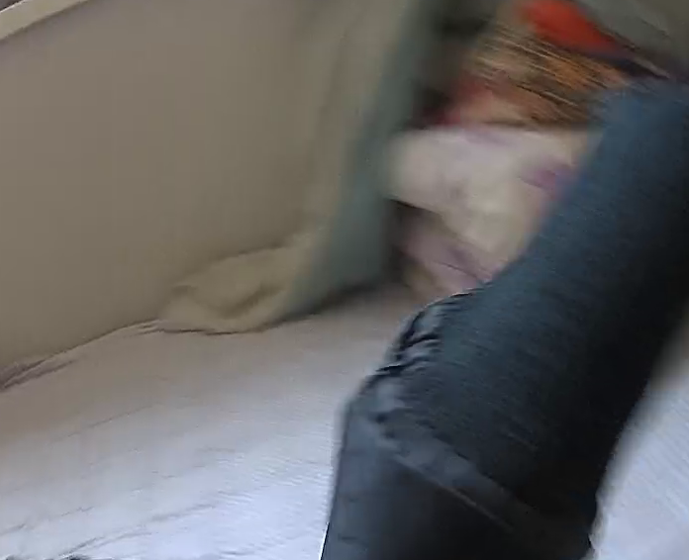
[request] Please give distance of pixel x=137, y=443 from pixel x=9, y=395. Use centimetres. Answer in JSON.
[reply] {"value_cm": 36.5}
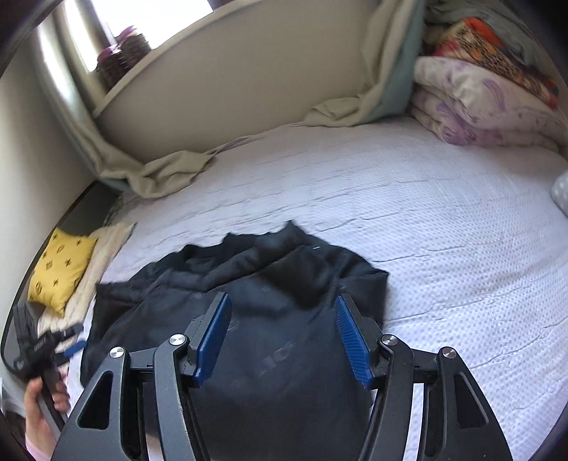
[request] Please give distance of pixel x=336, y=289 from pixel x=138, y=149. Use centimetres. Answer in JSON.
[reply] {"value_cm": 103.9}
